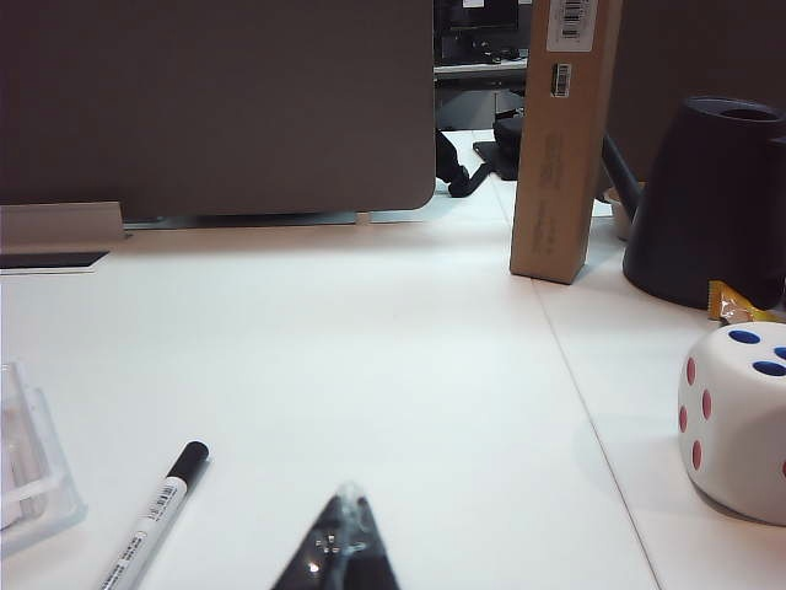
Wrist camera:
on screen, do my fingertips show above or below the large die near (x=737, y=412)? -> Below.
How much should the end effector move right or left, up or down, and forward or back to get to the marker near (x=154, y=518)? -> 5 inches to the left, then 7 inches down, then 5 inches forward.
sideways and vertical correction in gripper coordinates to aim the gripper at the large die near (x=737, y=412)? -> 7 inches to the right, then 5 inches down.
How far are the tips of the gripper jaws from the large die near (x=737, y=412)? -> About 10 inches.
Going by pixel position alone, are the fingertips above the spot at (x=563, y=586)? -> Yes.
